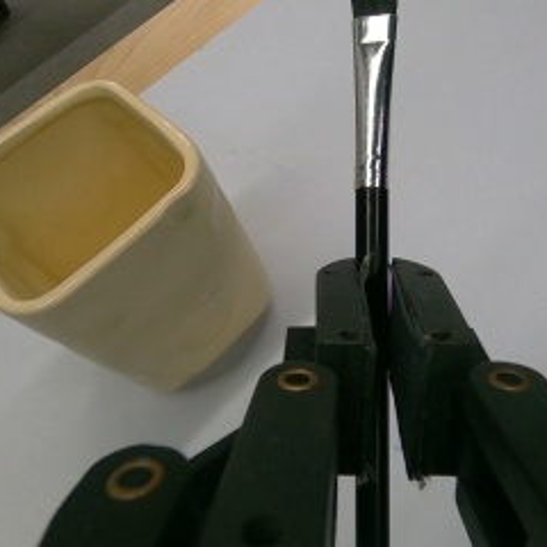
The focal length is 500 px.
To put the cream square ceramic cup at pixel (90, 224) at the image centre by turning the camera, should the camera turn left or right? Answer: left
If both were the same real size, which would look smaller in the photo: the cream square ceramic cup at pixel (90, 224) or the thin black utensil at pixel (372, 172)? Answer: the cream square ceramic cup
Facing the same way as the lens, would the thin black utensil at pixel (372, 172) be off to your right or left? Answer: right
Which is horizontally closer to the left edge of the image, the cream square ceramic cup at pixel (90, 224) or the thin black utensil at pixel (372, 172)? Answer: the cream square ceramic cup
